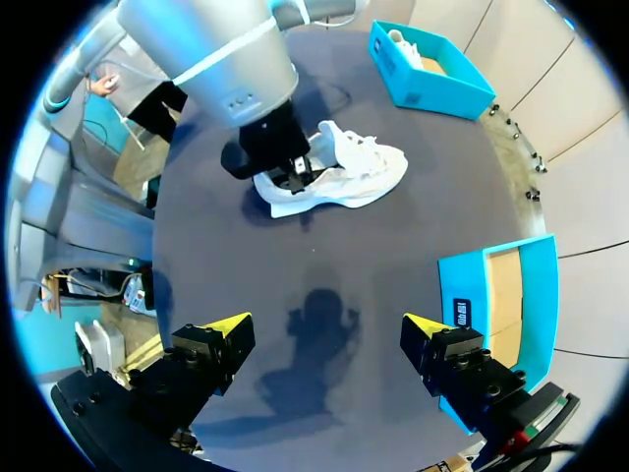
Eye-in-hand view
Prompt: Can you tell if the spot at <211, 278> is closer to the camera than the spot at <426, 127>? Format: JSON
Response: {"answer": true}

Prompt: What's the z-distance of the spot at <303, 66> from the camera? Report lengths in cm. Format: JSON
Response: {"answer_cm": 47.5}

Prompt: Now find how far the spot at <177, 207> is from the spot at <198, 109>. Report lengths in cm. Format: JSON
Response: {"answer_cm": 33.2}

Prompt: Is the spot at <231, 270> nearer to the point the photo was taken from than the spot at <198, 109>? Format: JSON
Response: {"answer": true}

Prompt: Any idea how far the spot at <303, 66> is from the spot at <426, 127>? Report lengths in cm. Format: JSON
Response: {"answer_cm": 42.2}

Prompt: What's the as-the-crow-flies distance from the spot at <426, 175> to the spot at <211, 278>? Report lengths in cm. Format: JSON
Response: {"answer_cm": 51.0}

